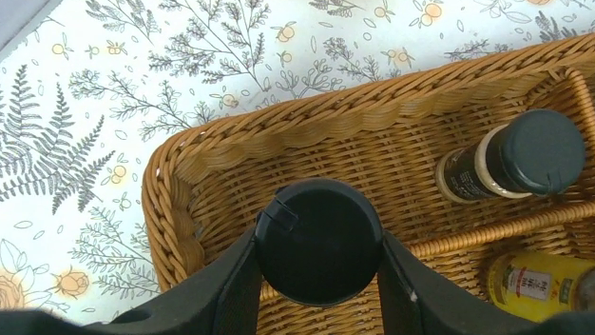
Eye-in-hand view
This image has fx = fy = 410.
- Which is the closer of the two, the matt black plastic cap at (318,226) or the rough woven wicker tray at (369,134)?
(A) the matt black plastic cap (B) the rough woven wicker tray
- A
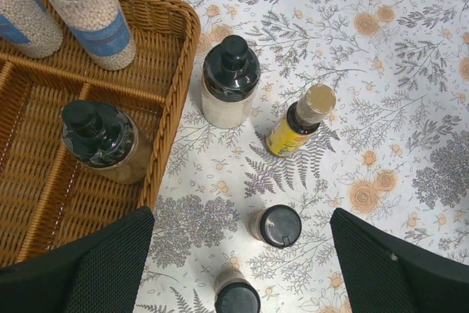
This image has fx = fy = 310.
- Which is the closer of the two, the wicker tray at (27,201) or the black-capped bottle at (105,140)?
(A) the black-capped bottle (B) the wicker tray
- A
